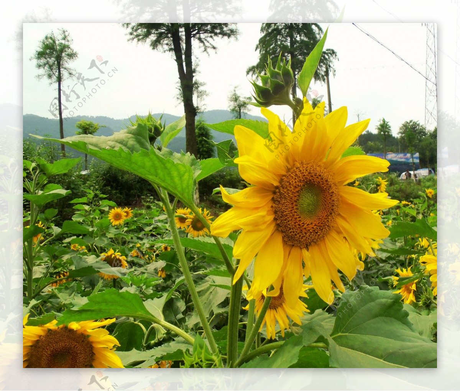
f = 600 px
Q1. Give me the range from the camera to the large yellow sunflower at [303, 202]. (in centimetres) Number only.
A1. 74.2

Q2. Does pixel [125, 137] fall at a range of less than 60 cm from the camera? (Y/N)
A2. N

Q3. What's the straight distance from the large yellow sunflower at [303, 202] over to pixel [320, 238] (centimetres)? Number only.
A3. 4.8

Q4. Estimate how far from the lens pixel [320, 238] is. (in centimetres) Number only.
A4. 73.0

Q5. How far from the camera would you say pixel [357, 205] is (centimetres)? Number only.
A5. 72.8

Q6. Find the depth of pixel [311, 196]. (in centimetres) Number only.
A6. 74.1

